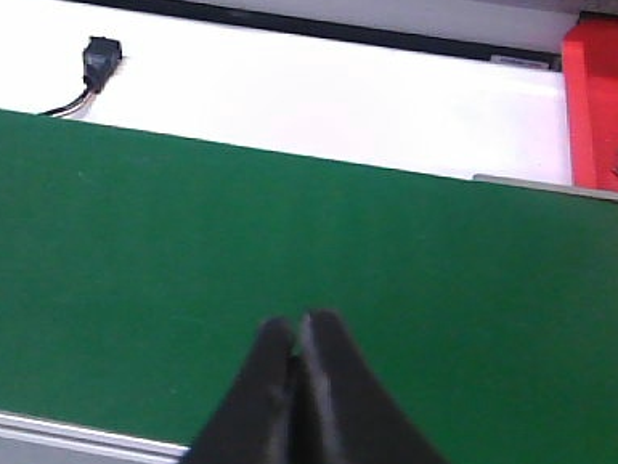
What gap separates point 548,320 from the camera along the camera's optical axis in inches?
13.15

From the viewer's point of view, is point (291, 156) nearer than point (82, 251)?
No

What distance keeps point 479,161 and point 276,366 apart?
15.67 inches

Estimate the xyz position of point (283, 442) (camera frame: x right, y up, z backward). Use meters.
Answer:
(-0.003, -0.022, -0.084)

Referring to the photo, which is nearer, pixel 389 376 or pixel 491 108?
pixel 389 376

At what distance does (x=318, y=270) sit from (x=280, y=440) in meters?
0.258

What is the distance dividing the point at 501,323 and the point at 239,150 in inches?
5.64

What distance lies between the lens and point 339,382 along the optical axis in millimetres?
94

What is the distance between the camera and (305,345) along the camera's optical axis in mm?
105

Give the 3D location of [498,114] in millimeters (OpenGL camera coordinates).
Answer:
(121, 75, -502)

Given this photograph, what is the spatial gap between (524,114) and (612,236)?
0.161m

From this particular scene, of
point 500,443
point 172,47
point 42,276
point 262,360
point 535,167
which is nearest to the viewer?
point 262,360

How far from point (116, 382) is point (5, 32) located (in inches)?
12.59

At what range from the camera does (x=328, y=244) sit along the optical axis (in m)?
0.349

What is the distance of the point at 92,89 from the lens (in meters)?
0.491

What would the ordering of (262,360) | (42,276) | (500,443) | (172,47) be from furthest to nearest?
(172,47)
(42,276)
(500,443)
(262,360)

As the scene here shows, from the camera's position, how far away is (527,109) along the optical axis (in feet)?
1.660

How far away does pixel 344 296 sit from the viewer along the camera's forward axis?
1.098ft

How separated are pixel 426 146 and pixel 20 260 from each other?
25.1 centimetres

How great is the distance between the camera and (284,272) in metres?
0.340

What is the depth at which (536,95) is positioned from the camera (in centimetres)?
51.5

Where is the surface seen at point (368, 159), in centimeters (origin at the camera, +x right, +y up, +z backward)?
(3.6, 4.3, -47.2)
